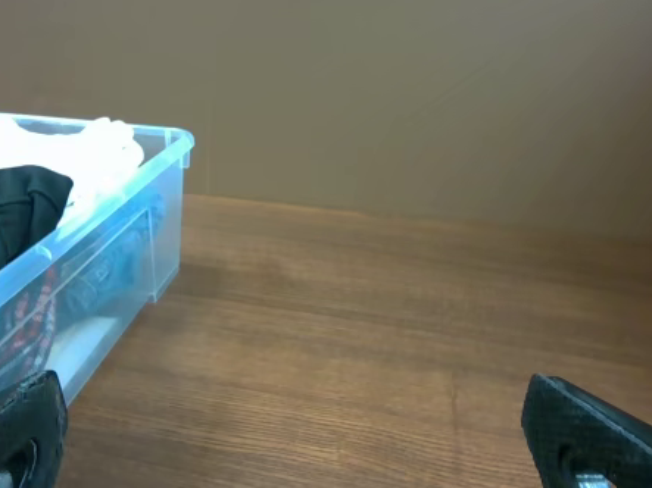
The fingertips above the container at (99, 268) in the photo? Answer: no
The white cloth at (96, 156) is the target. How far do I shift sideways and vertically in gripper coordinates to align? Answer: left 17.9 cm / down 4.5 cm
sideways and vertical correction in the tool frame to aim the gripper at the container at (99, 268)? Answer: left 14.4 cm / down 9.4 cm
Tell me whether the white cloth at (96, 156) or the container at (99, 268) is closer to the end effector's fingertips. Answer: container
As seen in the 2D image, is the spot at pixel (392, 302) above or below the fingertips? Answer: above
